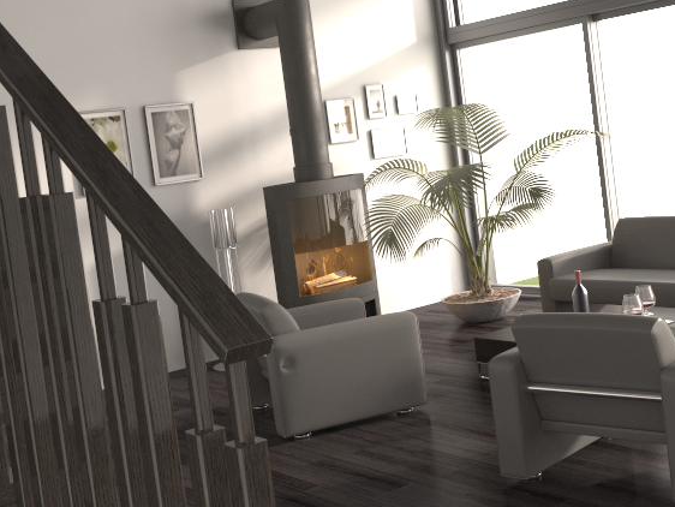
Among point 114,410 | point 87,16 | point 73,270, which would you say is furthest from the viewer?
point 87,16

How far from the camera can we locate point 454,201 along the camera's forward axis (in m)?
9.08

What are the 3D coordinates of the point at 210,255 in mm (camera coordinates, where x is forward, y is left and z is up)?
(8023, 940, -9)

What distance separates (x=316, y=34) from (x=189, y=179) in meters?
1.66

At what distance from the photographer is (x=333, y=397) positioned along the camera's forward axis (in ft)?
18.4

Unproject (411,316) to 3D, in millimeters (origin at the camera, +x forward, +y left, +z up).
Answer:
(5757, -400, -338)

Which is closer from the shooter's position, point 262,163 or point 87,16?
point 87,16

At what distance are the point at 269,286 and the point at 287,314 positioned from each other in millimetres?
2660

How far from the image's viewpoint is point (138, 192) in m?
1.64

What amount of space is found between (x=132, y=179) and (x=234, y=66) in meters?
6.58

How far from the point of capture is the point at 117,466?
1776 mm

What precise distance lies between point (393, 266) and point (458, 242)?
0.76 m

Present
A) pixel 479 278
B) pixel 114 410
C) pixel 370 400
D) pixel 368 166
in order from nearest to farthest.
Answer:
pixel 114 410
pixel 370 400
pixel 479 278
pixel 368 166

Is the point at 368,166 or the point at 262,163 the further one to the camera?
the point at 368,166

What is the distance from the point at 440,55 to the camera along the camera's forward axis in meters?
9.28

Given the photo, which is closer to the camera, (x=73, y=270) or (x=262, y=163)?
(x=73, y=270)

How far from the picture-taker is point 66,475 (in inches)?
78.1

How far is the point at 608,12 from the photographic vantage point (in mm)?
7856

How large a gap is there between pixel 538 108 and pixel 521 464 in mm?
6127

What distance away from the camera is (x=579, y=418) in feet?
14.2

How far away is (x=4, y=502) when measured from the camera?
2.30 m

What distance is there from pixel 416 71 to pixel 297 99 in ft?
5.78

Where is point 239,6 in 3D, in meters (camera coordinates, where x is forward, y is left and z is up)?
(8.09, 0.75, 1.89)
